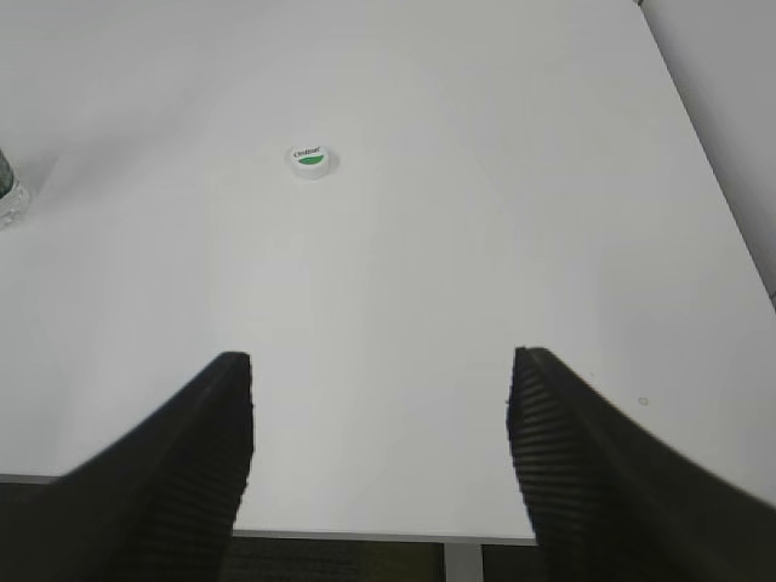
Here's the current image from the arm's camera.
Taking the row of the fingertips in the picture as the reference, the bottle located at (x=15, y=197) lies above it.
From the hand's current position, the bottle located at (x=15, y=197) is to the left.
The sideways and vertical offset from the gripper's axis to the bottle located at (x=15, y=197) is 26.1 centimeters to the left and 5.9 centimeters down.
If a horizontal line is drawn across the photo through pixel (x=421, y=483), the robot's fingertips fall above it.
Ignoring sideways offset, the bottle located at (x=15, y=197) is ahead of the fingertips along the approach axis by 32.3 centimeters.
